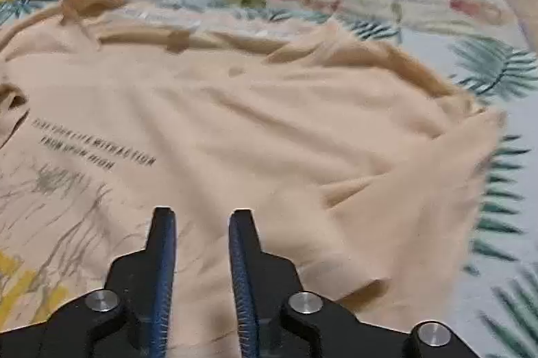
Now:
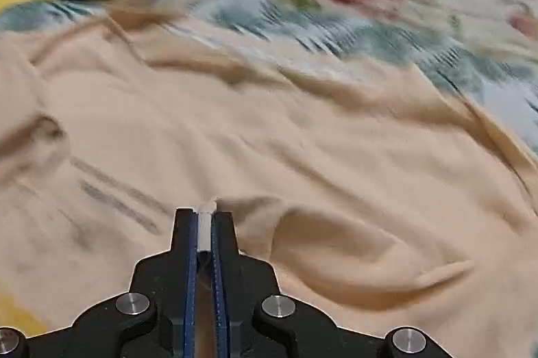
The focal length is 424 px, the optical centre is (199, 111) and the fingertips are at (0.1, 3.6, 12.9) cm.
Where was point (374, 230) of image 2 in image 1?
[303, 147]
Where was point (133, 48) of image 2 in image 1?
[86, 30]
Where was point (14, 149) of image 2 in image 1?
out of view
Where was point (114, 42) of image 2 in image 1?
[68, 26]
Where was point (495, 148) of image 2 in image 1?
[415, 80]
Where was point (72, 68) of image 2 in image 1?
[31, 50]
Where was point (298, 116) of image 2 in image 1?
[232, 69]
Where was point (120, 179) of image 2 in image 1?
[78, 131]
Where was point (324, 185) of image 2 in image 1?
[258, 120]
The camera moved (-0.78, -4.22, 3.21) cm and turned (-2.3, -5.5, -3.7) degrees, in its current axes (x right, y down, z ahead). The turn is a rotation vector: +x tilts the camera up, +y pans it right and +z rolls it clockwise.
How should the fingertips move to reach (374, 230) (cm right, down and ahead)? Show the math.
Same point in image 1: (303, 147)
Lens distortion: too large to triangulate
Depth by eye: about 18.3 cm
Right of the camera: about 8.3 cm
Down from the camera: about 5.6 cm
Offset = (right, down, depth) - fingertips = (8.3, 5.6, 18.3) - (0.1, 3.6, 12.9) = (8.2, 2.0, 5.4) cm
Would closing now pinch that exact spot? no
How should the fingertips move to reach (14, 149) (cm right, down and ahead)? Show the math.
Same point in image 1: out of view, so can't triangulate
Depth by eye: about 26.8 cm
Right of the camera: about -12.6 cm
Down from the camera: about 2.6 cm
Offset = (right, down, depth) - fingertips = (-12.6, 2.6, 26.8) - (0.1, 3.6, 12.9) = (-12.7, -1.0, 13.9) cm
Would closing now pinch that exact spot? no
